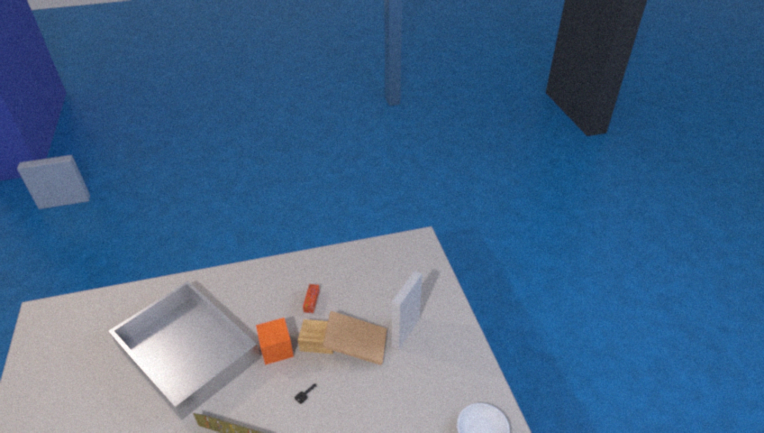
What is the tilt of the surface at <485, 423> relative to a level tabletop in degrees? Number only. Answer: 1
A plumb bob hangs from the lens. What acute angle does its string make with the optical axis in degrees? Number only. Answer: 48
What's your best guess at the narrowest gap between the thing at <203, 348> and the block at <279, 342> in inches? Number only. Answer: 0.2
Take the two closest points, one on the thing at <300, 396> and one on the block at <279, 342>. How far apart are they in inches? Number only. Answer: 3.0
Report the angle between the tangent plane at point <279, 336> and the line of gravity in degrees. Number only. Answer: 89
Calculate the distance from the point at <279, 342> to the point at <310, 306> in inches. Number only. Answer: 5.2
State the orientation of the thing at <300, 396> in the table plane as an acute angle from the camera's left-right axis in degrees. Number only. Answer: 47
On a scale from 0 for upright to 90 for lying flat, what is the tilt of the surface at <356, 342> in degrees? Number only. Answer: 69
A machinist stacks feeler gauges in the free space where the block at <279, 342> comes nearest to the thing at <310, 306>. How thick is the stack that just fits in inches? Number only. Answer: 2.5
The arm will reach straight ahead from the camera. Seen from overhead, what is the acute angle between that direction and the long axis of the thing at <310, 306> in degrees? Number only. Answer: 7
